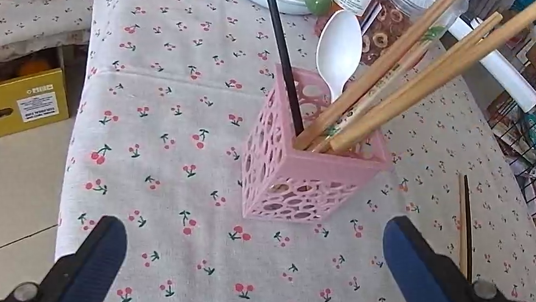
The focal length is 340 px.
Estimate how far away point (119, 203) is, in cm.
23.2
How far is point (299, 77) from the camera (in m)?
0.23
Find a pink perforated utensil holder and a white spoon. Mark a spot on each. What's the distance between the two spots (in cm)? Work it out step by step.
Pink perforated utensil holder: pixel (294, 185), depth: about 22.0 cm
White spoon: pixel (339, 49), depth: about 22.4 cm
Offset across the image: about 9.8 cm
Depth offset = 22.4 - 22.0 = 0.4 cm
Distance = sqrt(offset across the image^2 + depth offset^2) = sqrt(9.8^2 + 0.4^2) = 9.8 cm
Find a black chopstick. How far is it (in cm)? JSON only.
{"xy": [284, 59], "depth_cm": 22.1}
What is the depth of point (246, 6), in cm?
43.2
